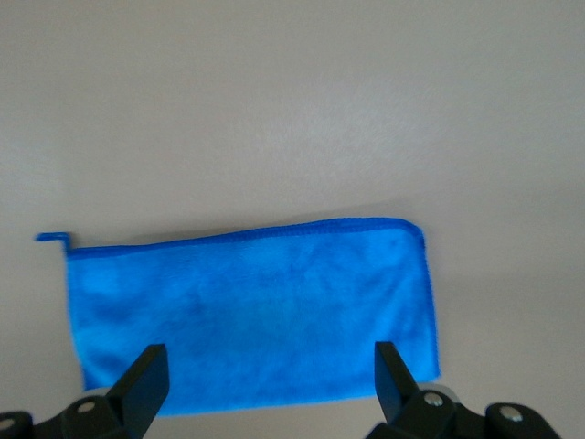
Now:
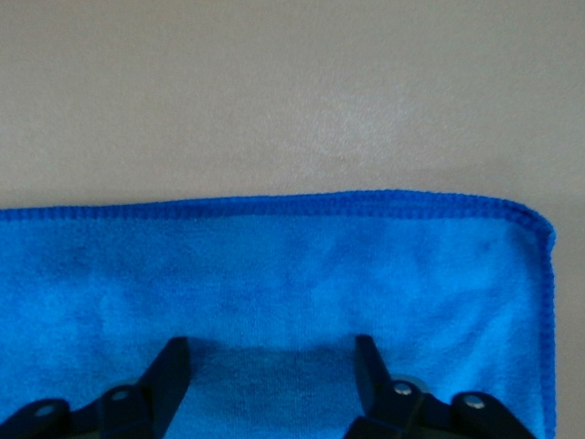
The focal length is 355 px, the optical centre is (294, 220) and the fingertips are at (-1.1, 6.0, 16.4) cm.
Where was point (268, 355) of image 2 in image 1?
[285, 308]
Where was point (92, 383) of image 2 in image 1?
[197, 328]
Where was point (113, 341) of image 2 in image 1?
[206, 306]
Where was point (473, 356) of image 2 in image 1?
[393, 301]
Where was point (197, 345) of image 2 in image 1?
[248, 305]
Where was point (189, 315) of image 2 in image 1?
[243, 290]
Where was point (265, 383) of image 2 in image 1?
[285, 322]
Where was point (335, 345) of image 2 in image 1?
[319, 300]
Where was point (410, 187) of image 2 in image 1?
[351, 215]
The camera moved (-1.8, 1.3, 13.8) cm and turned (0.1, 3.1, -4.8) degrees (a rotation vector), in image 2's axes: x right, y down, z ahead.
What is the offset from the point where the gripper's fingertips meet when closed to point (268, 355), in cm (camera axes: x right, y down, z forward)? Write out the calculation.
In image 1: (285, 308)
Lens distortion: small
Without the rotation = (285, 308) rotated by (-0.1, -3.1, 4.8) degrees = (258, 307)
Parallax in y = 307 − 355 = -48 px
Pixels from centre = 307 − 220 = 87 px
Depth = (focal length × move down − pixels from centre × move ahead) ÷ parallax = (355 × 1.3 − 87 × 13.8) ÷ (-48) = (461.5 − 1200.6) ÷ (-48) = -739.1 ÷ (-48) = 15.4 cm
Right of the camera = (x − centre x) × depth ÷ focal length = (268 − 294) × 15.4 ÷ 355 = -1.1 cm
Down from the camera = (y − centre y) × depth ÷ focal length = (355 − 220) × 15.4 ÷ 355 = 5.9 cm
Offset = (right, down, depth) − fingertips = (-1.1, 5.9, 15.4) − (-1.1, 6.0, 16.4) = (0.0, -0.1, -1.0) cm
Would the fingertips close on that exact spot? yes
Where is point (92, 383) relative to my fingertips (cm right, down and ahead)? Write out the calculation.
In image 1: (197, 328)
Lens distortion: small
Without the rotation = (197, 328) rotated by (-0.1, -3.1, 4.8) degrees = (167, 321)
Parallax in x = 167 − 92 = 75 px
Pixels from centre = 167 − 294 = -127 px
Depth = (focal length × move right − pixels from centre × move ahead) ÷ parallax = (355 × (-1.8) − (-127) × 13.8) ÷ 75 = (-639 − (-1752.6)) ÷ 75 = 1113.6 ÷ 75 = 14.8 cm
Right of the camera = (x − centre x) × depth ÷ focal length = (92 − 294) × 14.8 ÷ 355 = -8.4 cm
Down from the camera = (y − centre y) × depth ÷ focal length = (383 − 220) × 14.8 ÷ 355 = 6.8 cm
Offset = (right, down, depth) − fingertips = (-8.4, 6.8, 14.8) − (-1.1, 6.0, 16.4) = (-7.3, 0.8, -1.6) cm
Would the fingertips close on that exact spot? no
